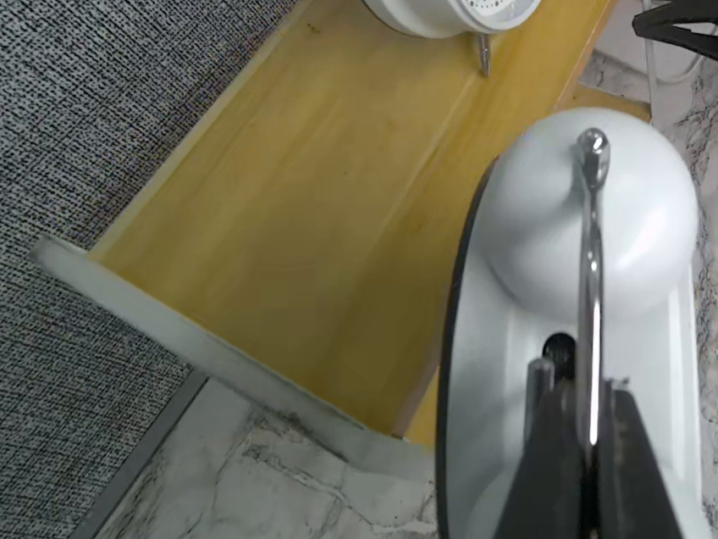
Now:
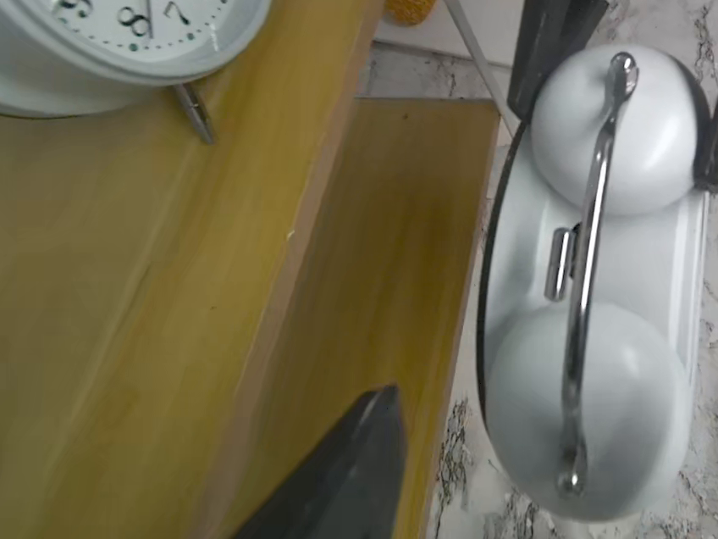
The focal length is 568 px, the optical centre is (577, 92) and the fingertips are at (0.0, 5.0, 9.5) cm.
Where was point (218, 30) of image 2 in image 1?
[511, 3]
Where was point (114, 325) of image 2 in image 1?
[415, 175]
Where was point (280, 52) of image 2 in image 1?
[537, 28]
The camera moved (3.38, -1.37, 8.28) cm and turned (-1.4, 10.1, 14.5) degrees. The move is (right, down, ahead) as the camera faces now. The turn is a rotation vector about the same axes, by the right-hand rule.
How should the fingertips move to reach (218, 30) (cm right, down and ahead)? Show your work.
Same point in image 1: (511, 3)
Lens distortion: small
Corrected for the turn = (511, 3) rotated by (1.4, -10.1, -14.5) degrees = (384, 18)
Parallax in x = 384 - 218 = 166 px
Pixels from centre = 384 - 577 = -193 px
Depth = (focal length · move right - pixels from centre · move ahead) / parallax = (568 · 3.38 - (-193) · 8.28) / 166 = (1919.84 - (-1598.04)) / 166 = 3517.88 / 166 = 21.2 cm
Right of the camera ≈ -13.5 cm
Down from the camera ≈ -2.2 cm
Offset = (right, down, depth) - fingertips = (-13.5, -2.2, 21.2) - (0.0, 5.0, 9.5) = (-13.5, -7.2, 11.7) cm
Would the fingertips close on that exact spot? no
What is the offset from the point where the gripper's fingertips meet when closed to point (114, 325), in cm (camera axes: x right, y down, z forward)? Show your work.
Same point in image 1: (415, 175)
Lens distortion: small
Corrected for the turn = (415, 175) rotated by (1.4, -10.1, -14.5) degrees = (329, 219)
Parallax in x = 329 - 114 = 215 px
Pixels from centre = 329 - 577 = -248 px
Depth = (focal length · move right - pixels from centre · move ahead) / parallax = (568 · 3.38 - (-248) · 8.28) / 215 = (1919.84 - (-2053.44)) / 215 = 3973.28 / 215 = 18.5 cm
Right of the camera ≈ -15.2 cm
Down from the camera ≈ 7.1 cm
Offset = (right, down, depth) - fingertips = (-15.2, 7.1, 18.5) - (0.0, 5.0, 9.5) = (-15.2, 2.1, 9.0) cm
Would the fingertips close on that exact spot? no
